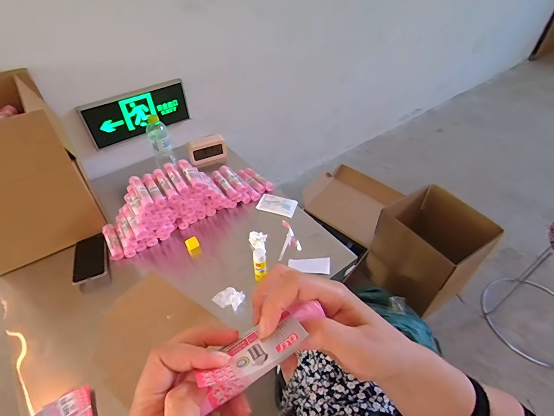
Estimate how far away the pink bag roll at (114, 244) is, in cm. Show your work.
Endpoints: (107, 224), (119, 260)
Real span ~ 11.1 cm
Span in pixels = sqrt((119 - 107)**2 + (260 - 224)**2) = 38 px
Focal length ~ 310 px
Depth = focal length * real span / span in pixels = 310 * 11.1 / 38 = 90.6 cm
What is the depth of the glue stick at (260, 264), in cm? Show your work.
Endpoints: (258, 247), (259, 280)
Real span ~ 8.2 cm
Span in pixels = sqrt((259 - 258)**2 + (280 - 247)**2) = 33 px
Depth = focal length * real span / span in pixels = 310 * 8.2 / 33 = 77.0 cm
